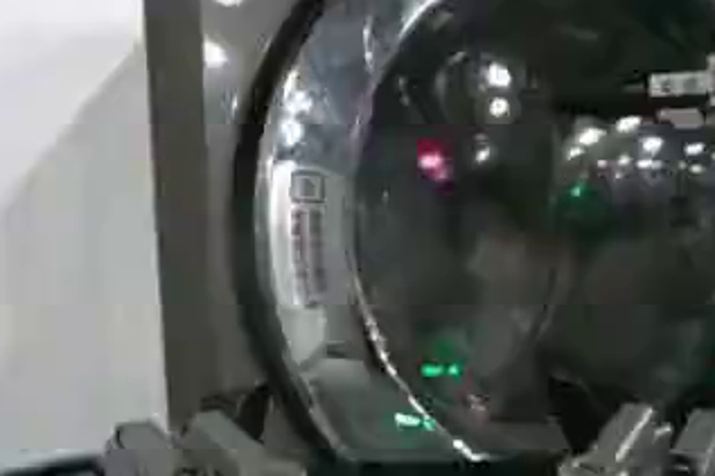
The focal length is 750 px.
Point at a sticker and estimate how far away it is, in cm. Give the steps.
Position in the image: (307, 192)
Edge pixels: (305, 167), (311, 306)
Apparent size = sqrt((311 - 305)^2 + (306 - 167)^2) = 139 px
Real size: about 10.9 cm
Depth = focal length * real size / apparent size = 750 * 10.9 / 139 = 58.8 cm
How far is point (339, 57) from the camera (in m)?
0.591
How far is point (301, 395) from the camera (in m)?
0.567
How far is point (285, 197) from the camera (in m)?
0.579
